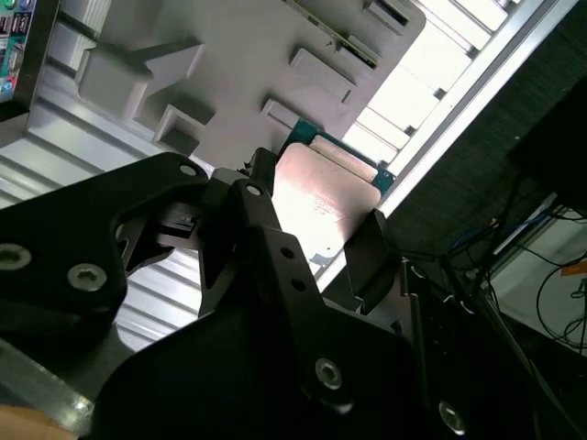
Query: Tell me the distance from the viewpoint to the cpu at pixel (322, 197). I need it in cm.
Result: 14.9
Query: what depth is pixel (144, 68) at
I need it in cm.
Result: 18.5
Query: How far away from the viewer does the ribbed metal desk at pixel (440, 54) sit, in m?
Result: 0.300
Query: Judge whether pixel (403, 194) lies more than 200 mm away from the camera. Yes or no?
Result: yes
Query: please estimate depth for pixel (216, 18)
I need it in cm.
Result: 28.7
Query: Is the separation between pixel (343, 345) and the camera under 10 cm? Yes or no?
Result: yes
